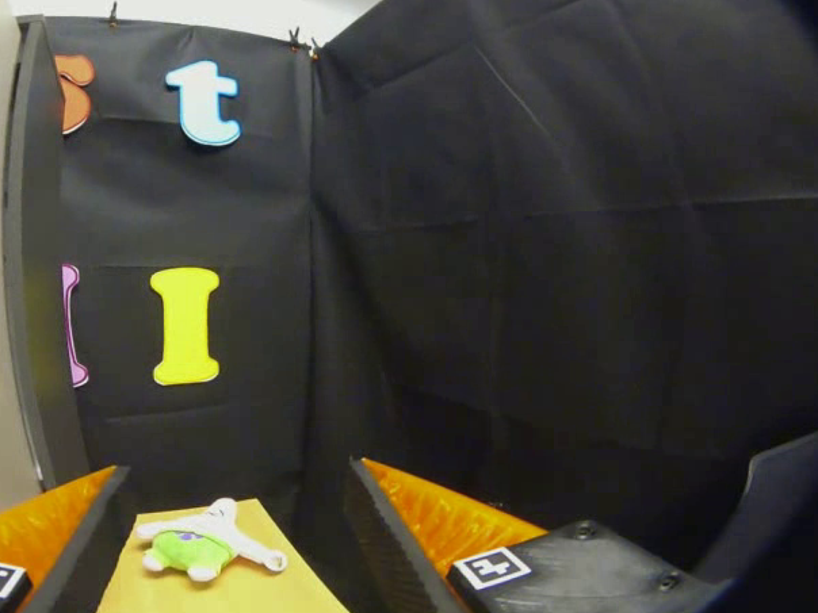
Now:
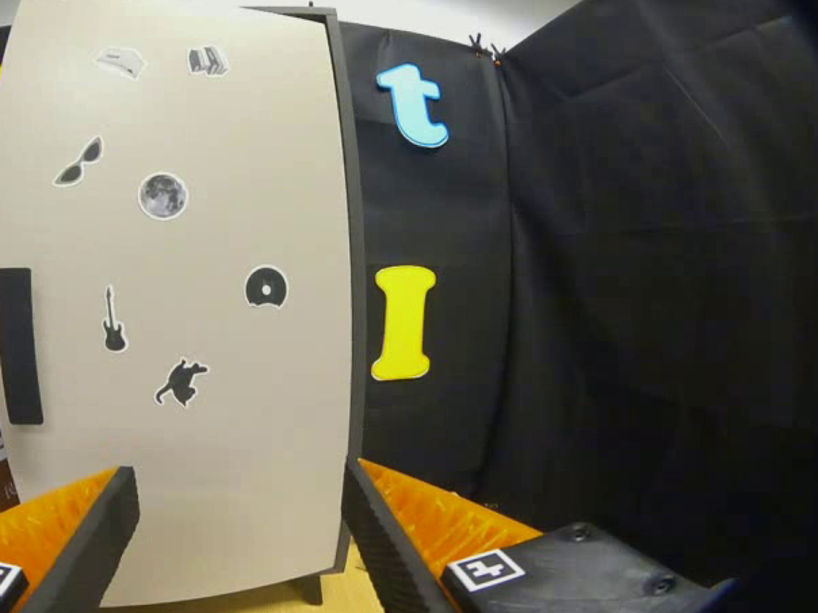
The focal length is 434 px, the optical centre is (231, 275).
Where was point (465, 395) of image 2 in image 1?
[266, 400]
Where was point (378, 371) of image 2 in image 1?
[161, 375]
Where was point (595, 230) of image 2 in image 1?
[393, 227]
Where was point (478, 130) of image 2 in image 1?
[282, 127]
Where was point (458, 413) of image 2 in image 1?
[258, 418]
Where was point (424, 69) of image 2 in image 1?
[225, 66]
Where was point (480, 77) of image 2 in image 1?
[291, 73]
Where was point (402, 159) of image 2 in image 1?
[189, 158]
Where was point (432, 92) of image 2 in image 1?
[229, 89]
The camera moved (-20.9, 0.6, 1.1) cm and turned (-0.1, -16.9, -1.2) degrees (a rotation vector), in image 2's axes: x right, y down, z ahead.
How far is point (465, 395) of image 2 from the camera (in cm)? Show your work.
In image 1: (266, 400)
Lens distortion: too large to triangulate
Depth ≈ 90.5 cm
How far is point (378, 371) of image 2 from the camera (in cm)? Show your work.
In image 1: (161, 375)
Lens distortion: too large to triangulate
Depth ≈ 88.6 cm
